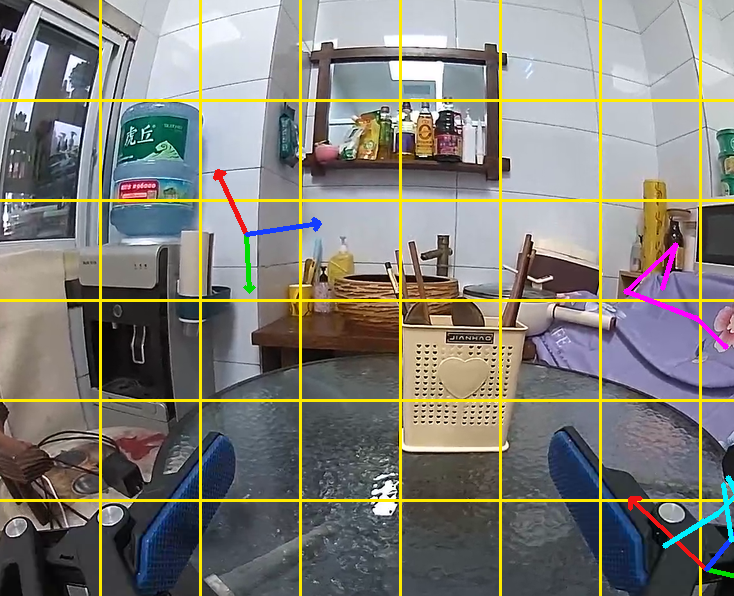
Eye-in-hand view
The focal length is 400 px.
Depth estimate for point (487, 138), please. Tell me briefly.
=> About 1350 mm.
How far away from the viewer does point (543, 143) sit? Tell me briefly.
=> Around 1349 mm.
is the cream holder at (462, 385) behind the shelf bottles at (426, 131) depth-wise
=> no
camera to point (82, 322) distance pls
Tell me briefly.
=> 932 mm from the camera.
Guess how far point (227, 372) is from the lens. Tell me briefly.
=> About 1191 mm from the camera.
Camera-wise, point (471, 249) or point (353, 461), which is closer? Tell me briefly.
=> Point (353, 461) is the nearer one.
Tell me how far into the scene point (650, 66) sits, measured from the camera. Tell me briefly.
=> Its depth is about 1179 mm.
